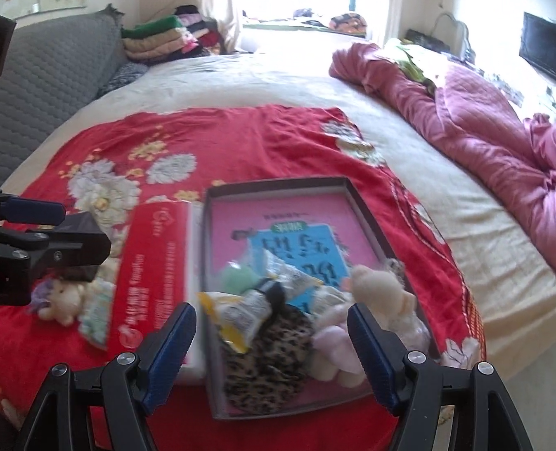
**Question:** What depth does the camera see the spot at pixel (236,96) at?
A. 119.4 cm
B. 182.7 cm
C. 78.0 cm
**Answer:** C

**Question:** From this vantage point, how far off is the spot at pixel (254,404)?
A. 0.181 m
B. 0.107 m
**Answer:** A

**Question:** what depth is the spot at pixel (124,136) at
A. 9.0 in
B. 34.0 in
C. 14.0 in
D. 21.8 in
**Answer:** D

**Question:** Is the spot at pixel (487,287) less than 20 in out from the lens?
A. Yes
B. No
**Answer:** A

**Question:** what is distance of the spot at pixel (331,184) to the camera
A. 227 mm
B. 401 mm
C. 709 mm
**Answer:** B

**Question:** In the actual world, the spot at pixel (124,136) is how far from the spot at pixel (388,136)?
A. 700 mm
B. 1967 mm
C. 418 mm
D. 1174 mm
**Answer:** A

